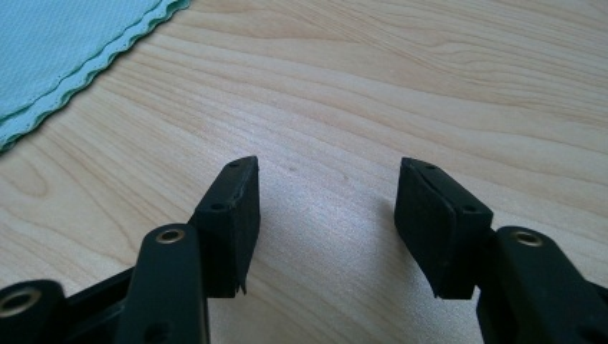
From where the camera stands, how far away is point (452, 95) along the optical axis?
13.8 centimetres

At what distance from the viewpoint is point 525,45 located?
0.508 feet

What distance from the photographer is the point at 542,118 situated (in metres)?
0.131

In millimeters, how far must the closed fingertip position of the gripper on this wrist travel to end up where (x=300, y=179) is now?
11

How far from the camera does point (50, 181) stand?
0.116 metres

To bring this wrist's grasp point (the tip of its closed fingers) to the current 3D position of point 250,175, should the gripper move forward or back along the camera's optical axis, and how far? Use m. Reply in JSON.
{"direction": "back", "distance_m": 0.030}

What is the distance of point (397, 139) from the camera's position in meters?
0.125

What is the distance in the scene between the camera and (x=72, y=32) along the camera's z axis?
0.504 ft

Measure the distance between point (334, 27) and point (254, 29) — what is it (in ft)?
0.136

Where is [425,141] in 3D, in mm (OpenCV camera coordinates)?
(49, -12, 125)

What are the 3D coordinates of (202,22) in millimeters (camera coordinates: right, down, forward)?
(-53, -78, 163)

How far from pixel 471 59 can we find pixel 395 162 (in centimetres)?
7.4

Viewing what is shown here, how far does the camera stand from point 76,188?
0.374 ft

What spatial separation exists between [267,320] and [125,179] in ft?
0.240

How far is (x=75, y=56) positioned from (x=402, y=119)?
153 mm

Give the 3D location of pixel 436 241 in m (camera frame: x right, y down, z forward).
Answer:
(0.032, 0.017, 0.074)

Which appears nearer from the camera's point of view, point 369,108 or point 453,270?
point 453,270

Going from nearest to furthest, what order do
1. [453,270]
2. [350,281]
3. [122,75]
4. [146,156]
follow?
[453,270]
[350,281]
[146,156]
[122,75]

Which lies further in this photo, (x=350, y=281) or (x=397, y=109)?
(x=397, y=109)

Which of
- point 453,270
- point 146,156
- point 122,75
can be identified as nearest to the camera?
point 453,270

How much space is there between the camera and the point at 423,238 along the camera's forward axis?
7.9 cm

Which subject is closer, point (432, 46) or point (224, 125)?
point (224, 125)

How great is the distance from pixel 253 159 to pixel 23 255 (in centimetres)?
8.5

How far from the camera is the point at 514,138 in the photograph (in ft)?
0.413

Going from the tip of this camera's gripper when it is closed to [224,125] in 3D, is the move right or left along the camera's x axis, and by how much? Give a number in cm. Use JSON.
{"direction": "left", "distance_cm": 4.1}

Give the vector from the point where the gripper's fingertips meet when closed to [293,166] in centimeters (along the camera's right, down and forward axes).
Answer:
(-1.3, -0.8, 0.7)

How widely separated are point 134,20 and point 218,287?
0.498ft
